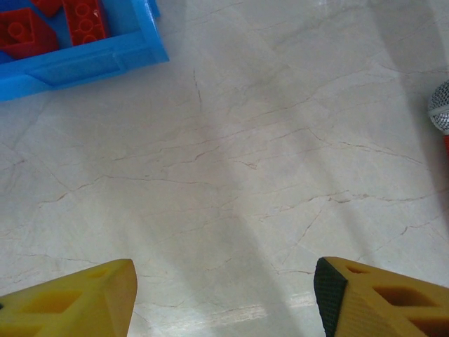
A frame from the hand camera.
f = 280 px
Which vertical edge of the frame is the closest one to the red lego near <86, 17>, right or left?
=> left
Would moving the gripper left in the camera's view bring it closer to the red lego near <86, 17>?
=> yes
